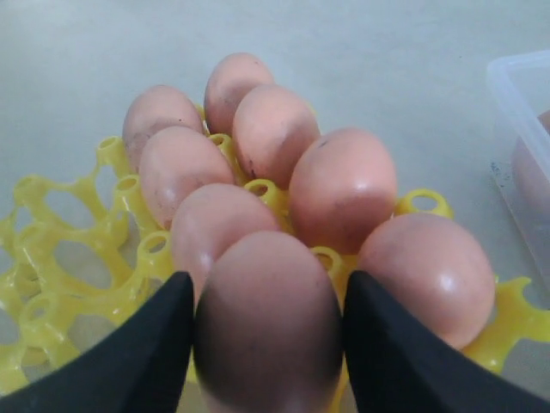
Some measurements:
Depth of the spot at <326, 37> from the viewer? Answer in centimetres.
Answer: Around 39.0 cm
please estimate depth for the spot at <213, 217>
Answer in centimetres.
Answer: Around 14.1 cm
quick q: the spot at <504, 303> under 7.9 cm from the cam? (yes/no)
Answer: No
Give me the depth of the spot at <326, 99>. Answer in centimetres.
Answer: Around 31.7 cm
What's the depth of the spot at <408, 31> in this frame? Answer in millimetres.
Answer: Around 368 mm
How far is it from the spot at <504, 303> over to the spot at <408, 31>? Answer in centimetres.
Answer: Around 29.3 cm
